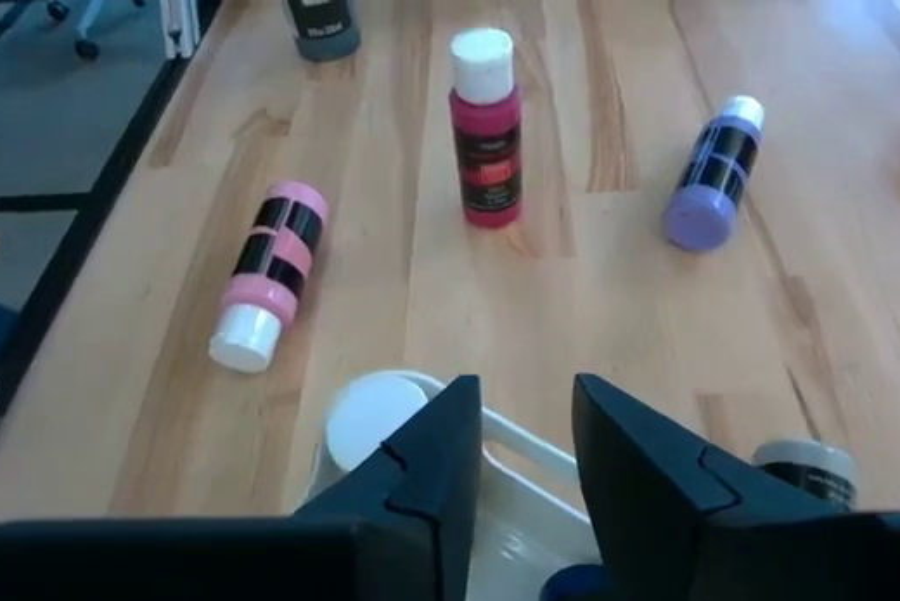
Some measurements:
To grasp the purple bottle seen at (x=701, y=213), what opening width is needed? 2.9 centimeters
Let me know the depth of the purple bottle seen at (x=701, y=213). 27.3 centimeters
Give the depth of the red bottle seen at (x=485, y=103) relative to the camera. 25.0 centimeters
